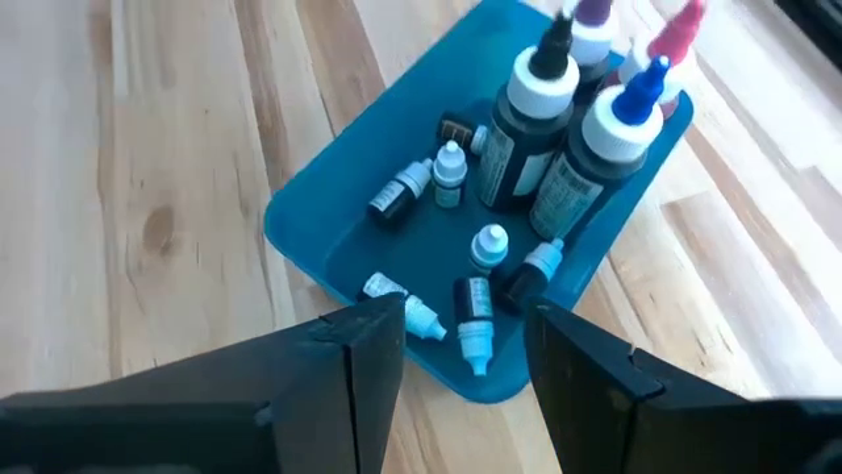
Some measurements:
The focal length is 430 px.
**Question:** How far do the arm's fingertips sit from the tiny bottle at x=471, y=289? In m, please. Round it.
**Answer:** 0.11

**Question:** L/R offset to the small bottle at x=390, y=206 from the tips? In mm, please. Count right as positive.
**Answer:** -32

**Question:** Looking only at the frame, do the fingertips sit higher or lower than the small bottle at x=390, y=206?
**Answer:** lower

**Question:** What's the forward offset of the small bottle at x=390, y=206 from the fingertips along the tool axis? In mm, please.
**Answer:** 129

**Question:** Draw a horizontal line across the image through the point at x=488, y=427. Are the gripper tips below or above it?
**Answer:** above

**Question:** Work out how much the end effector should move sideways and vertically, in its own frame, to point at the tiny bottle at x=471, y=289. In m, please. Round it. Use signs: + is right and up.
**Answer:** 0.01, -0.04

